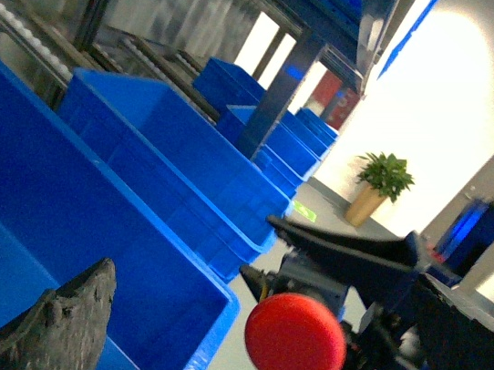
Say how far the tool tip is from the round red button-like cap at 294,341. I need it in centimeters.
8.7 cm

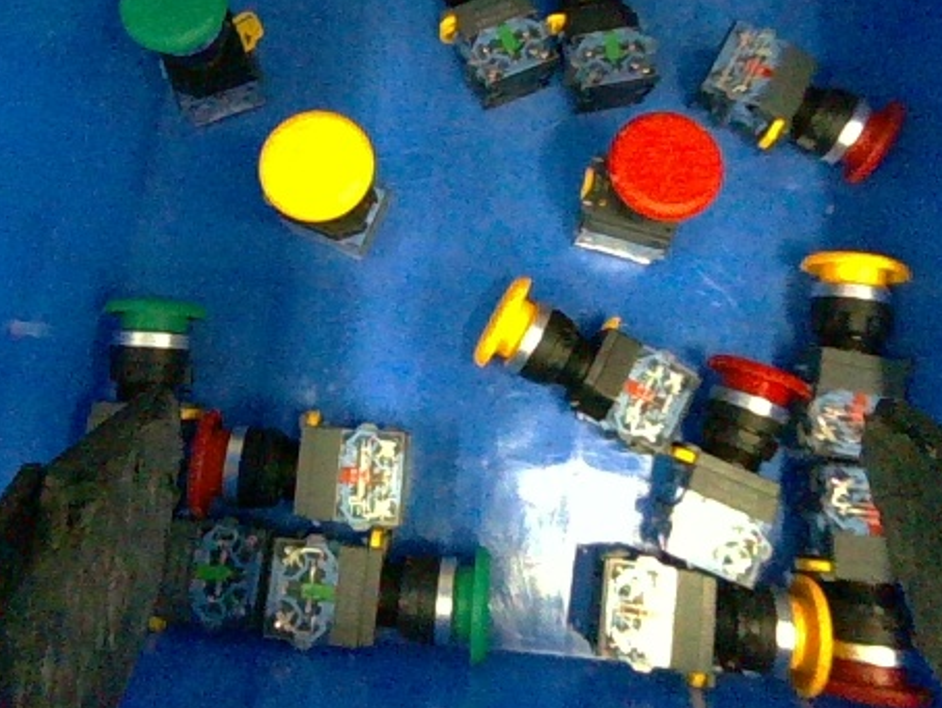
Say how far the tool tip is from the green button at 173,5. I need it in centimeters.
23.2 cm

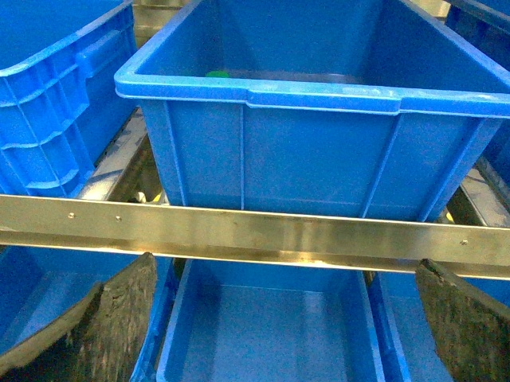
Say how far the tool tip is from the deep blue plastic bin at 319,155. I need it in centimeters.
22.7 cm

